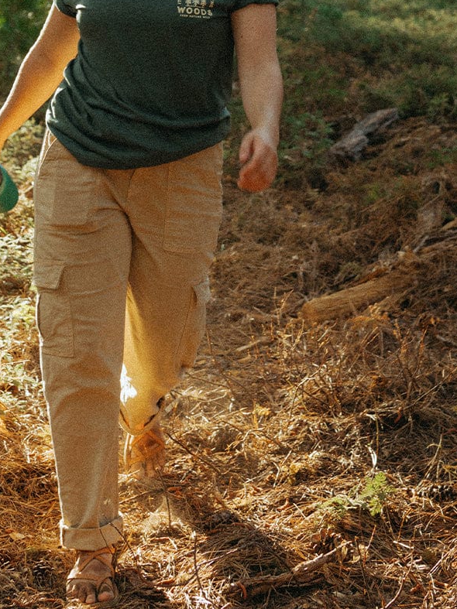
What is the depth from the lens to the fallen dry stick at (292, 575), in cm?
307.8
